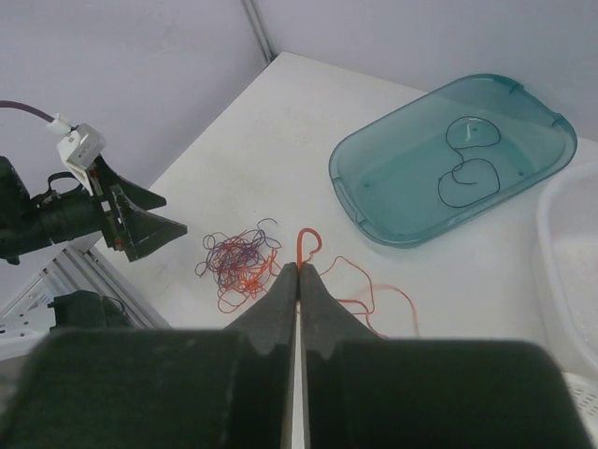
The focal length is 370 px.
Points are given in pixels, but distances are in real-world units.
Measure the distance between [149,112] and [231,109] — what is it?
200 mm

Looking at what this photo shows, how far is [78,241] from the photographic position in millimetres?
863

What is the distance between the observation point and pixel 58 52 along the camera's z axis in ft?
2.216

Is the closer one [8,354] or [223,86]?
[8,354]

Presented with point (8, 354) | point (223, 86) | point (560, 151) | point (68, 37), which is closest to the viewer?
point (8, 354)

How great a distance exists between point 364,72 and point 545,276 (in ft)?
2.054

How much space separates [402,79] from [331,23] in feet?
0.664

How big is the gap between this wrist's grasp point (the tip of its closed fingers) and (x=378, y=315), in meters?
0.470

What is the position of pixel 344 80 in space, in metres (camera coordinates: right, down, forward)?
(0.106, -0.357, 0.874)

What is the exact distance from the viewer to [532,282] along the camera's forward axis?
54.6cm

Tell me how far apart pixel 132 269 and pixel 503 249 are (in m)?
0.712

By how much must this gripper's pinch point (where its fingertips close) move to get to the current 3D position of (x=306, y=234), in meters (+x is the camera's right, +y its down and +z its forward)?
(0.013, -0.008, 0.547)

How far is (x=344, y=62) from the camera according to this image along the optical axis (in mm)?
880

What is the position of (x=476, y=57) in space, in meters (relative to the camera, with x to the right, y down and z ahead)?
(0.318, -0.310, 0.652)

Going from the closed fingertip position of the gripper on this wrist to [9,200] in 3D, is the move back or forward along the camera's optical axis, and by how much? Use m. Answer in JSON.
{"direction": "forward", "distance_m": 0.228}

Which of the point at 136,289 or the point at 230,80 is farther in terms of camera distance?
the point at 230,80

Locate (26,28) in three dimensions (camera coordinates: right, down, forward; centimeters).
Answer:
(-47.4, -34.8, 62.7)

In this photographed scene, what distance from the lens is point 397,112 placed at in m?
0.671

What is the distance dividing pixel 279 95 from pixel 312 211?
0.366m

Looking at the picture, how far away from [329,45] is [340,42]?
4.0 cm

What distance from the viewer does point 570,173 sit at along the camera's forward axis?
1.517 ft

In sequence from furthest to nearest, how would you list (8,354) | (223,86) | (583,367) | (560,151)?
(223,86)
(560,151)
(8,354)
(583,367)

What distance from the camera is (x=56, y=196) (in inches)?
17.10

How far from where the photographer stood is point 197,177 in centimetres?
85.2

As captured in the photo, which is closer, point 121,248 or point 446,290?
point 121,248

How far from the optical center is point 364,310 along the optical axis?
596mm

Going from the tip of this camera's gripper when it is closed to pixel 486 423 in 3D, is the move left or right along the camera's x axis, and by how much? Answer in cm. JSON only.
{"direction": "right", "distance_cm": 1.6}
